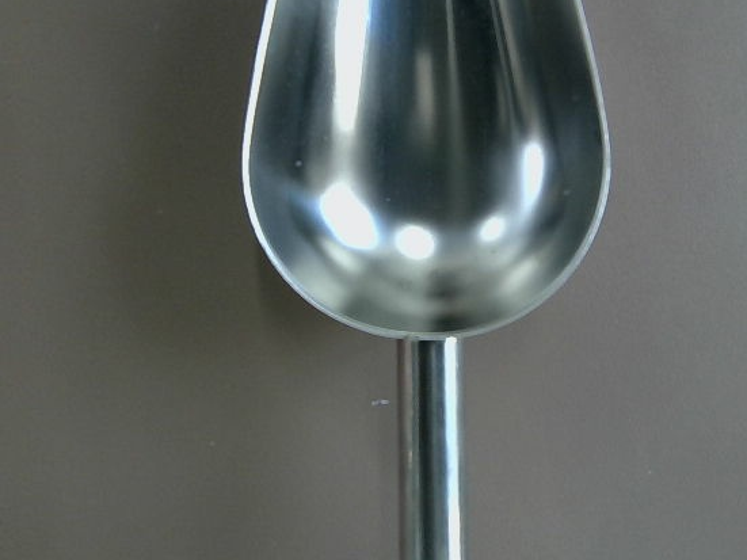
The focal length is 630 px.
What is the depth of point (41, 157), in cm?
20.9
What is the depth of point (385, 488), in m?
0.223
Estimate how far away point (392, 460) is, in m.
0.222
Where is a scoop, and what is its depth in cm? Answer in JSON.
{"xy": [483, 167], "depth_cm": 19.9}
